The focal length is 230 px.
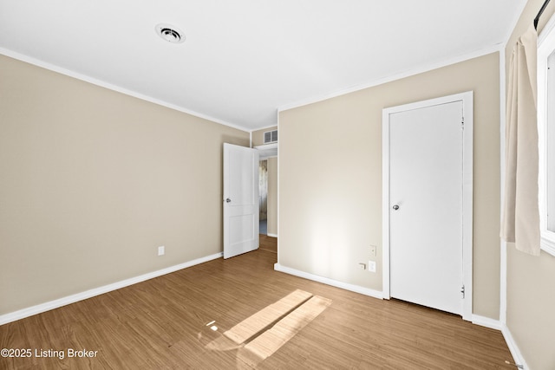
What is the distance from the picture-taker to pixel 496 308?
6.58ft

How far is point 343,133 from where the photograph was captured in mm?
2879

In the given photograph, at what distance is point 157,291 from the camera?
2760mm

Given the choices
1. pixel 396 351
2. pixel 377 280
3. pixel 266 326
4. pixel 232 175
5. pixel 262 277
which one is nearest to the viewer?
pixel 396 351

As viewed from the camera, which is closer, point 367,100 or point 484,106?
point 484,106

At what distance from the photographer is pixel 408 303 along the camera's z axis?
2.44m

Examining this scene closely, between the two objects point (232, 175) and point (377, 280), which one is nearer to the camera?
point (377, 280)

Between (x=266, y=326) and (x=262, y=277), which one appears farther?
(x=262, y=277)

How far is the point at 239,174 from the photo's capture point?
428 cm

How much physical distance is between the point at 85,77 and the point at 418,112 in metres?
3.69

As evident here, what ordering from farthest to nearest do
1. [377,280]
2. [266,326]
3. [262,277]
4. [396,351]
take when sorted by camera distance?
1. [262,277]
2. [377,280]
3. [266,326]
4. [396,351]

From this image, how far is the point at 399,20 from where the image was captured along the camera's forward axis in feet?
5.69

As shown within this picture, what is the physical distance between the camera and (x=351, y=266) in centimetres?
279

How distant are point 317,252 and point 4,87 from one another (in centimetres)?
372

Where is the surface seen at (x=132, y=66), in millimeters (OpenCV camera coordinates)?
(-1519, -1242, 2369)

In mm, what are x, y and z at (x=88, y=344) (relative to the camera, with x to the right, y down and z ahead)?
(-1530, 1289, 1830)

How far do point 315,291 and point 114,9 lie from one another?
323 cm

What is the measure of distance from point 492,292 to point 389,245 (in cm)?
88

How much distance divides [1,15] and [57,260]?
86.1 inches

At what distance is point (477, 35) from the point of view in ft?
6.27

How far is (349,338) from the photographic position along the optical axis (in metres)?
1.90

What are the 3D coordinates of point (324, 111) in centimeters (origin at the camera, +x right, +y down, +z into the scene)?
(64, -99, 305)

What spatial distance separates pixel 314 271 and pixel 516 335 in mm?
1915
